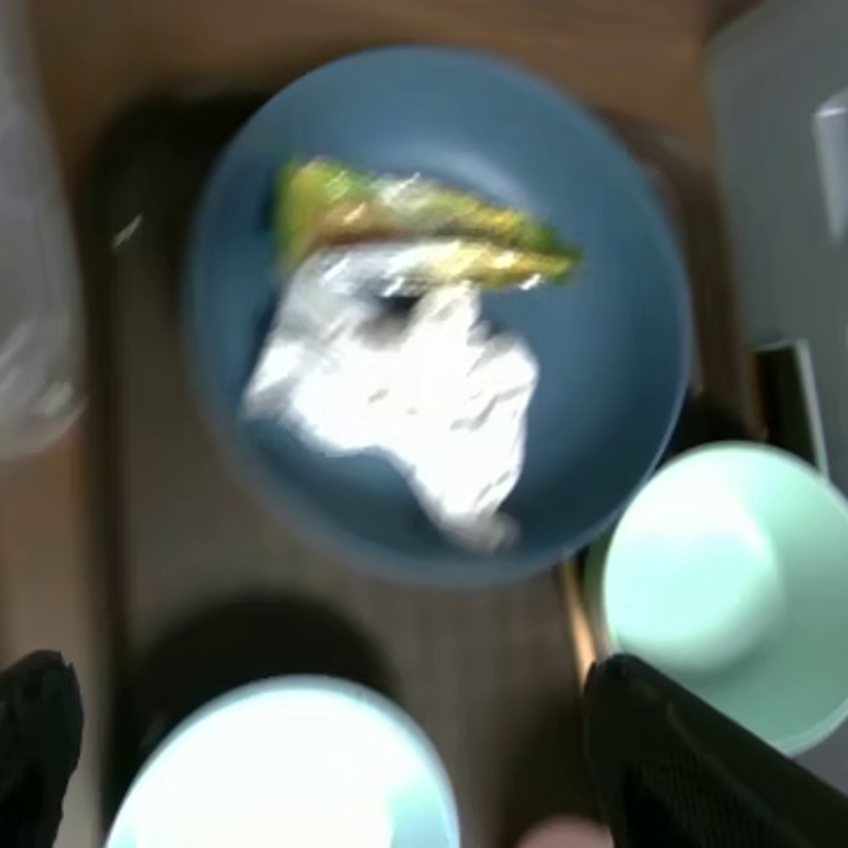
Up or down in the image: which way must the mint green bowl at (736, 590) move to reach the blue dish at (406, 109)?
Up.
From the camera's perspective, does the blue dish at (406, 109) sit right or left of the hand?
Right.
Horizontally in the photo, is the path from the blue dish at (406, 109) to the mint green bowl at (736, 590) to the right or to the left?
Right.
